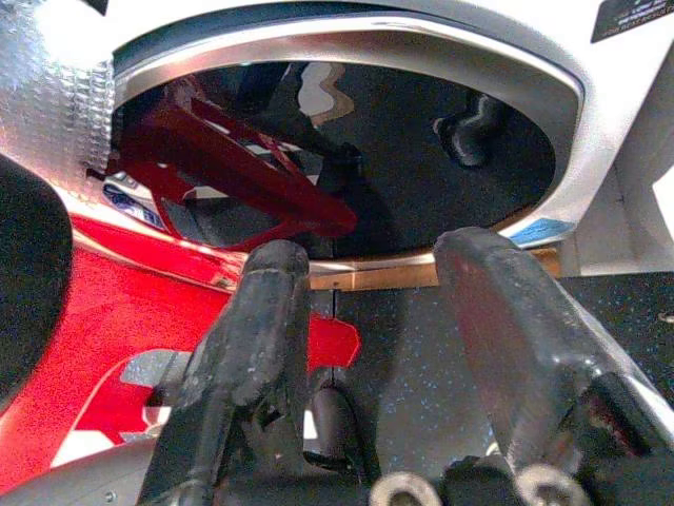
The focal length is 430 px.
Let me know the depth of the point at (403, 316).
639 millimetres, roughly.
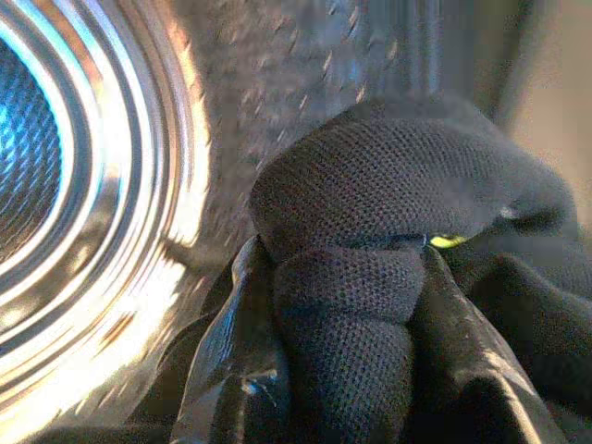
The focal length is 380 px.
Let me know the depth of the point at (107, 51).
422 millimetres, roughly.
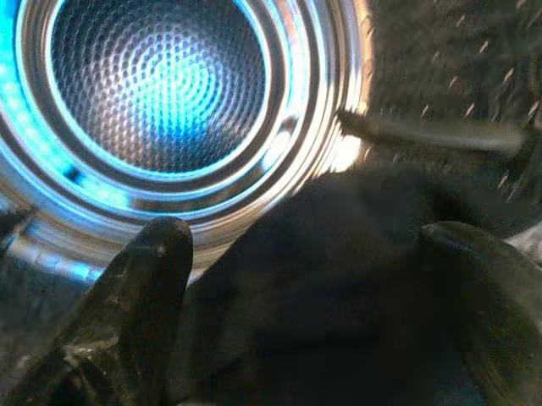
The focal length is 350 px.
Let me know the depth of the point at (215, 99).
507 millimetres, roughly.
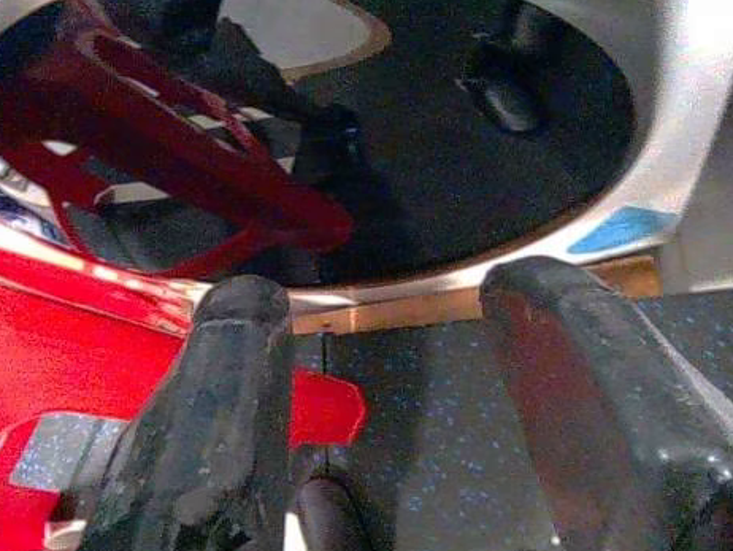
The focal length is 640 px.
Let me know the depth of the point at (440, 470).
621 millimetres, roughly.
